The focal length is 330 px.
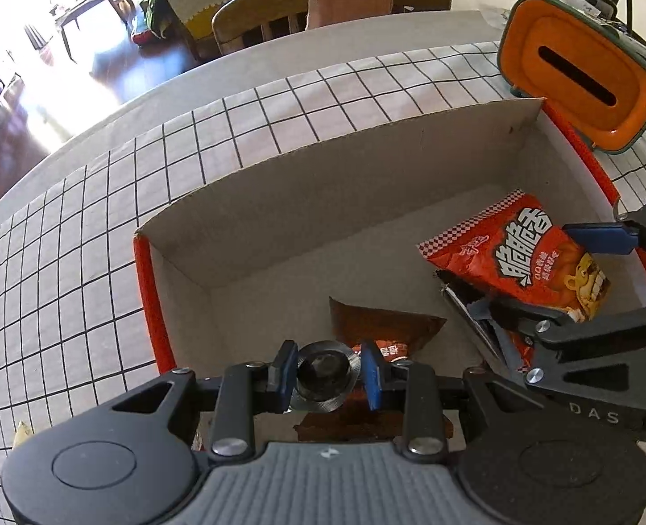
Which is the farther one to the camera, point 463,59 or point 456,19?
point 456,19

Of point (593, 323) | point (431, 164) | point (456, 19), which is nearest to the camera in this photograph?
point (593, 323)

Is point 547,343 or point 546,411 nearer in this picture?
point 546,411

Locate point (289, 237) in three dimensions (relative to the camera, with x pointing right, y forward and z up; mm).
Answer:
(-23, 225, 17)

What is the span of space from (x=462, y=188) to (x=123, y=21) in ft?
11.443

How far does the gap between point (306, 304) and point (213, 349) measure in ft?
0.246

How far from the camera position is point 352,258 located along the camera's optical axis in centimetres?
25.1

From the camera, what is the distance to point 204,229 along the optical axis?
0.182 m

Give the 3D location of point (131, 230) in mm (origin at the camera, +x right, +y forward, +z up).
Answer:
(-183, 282, 31)

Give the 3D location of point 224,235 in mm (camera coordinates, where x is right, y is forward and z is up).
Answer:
(-59, 194, 16)

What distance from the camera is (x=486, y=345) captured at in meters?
0.206

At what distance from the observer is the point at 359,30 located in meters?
0.380

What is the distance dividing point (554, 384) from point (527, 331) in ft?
0.147

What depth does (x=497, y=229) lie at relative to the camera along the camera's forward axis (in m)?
0.173

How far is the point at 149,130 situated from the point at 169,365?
315mm

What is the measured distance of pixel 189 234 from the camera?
17.8 cm

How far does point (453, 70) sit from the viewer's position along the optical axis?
1.102 feet

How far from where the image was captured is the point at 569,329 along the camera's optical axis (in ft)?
0.330

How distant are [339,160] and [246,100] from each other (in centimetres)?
21.9

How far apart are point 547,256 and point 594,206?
64mm

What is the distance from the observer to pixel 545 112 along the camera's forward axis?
0.576ft

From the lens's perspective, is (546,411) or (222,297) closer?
(546,411)

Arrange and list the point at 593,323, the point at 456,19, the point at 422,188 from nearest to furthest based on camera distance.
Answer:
the point at 593,323
the point at 422,188
the point at 456,19
